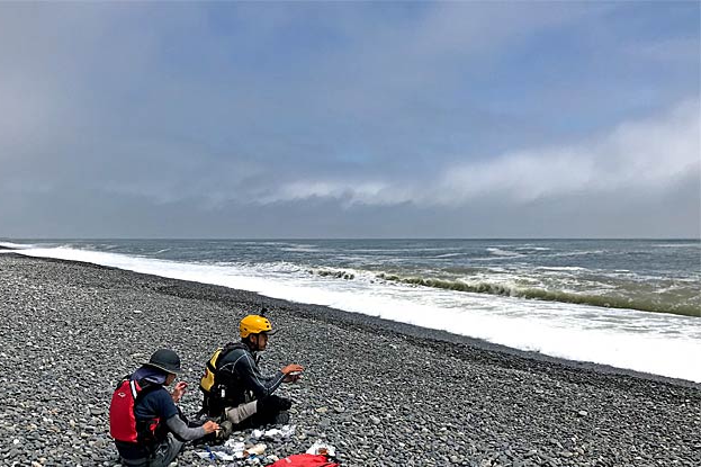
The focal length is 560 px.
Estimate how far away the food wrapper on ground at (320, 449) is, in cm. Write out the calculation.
Edges: (306, 451), (335, 454)
Physical size ≈ 35.9 cm
Size in pixels = √((335 - 306)² + (454 - 451)²) = 29 px
Depth = focal length · physical size / size in pixels = 560 · 35.9 / 29 = 693.2 cm
